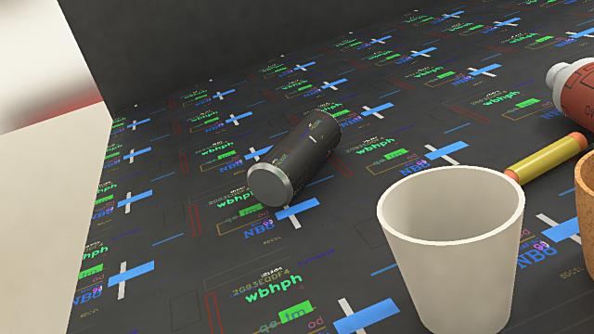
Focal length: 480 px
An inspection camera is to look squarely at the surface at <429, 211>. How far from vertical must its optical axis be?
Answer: 81 deg.
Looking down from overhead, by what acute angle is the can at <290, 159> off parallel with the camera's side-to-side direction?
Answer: 62 deg.
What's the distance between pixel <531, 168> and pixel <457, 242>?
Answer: 20.6 cm.
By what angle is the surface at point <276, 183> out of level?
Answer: 90 deg.
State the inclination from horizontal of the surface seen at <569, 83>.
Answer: 54 deg.
